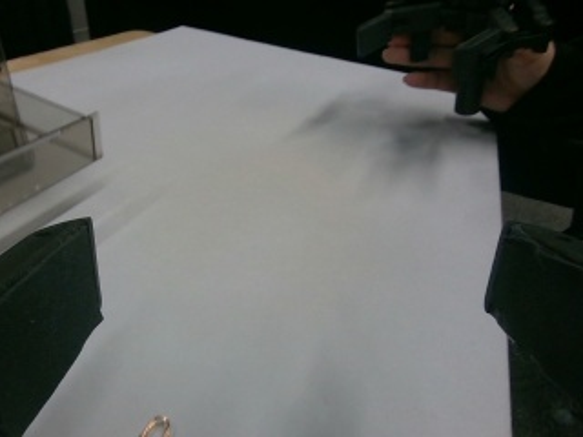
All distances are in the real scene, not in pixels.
Q1. Find the distance between pixel (93, 159) and pixel (481, 315). Round it.
A1. 24 centimeters

Q2. distance from camera to pixel (133, 252)? Round it.
A2. 22 centimeters

Q3. how far pixel (467, 162) from pixel (133, 252)
Round it.
A3. 30 centimeters

Q4. Pixel (93, 159) is how far from the camera? Round it.
A4. 23 centimeters

Q5. Verify: pixel (467, 162) has smaller depth from the camera than pixel (481, 315). Return a boolean.
A5. False

Q6. What's the as-the-crow-flies distance from pixel (31, 383) to pixel (126, 20)? Round it.
A6. 134 centimeters

Q7. Need depth of pixel (126, 20) from the camera. Round it.
A7. 116 centimeters

Q8. What's the distance to pixel (31, 383) from the camera position? Round it.
A8. 6 centimeters

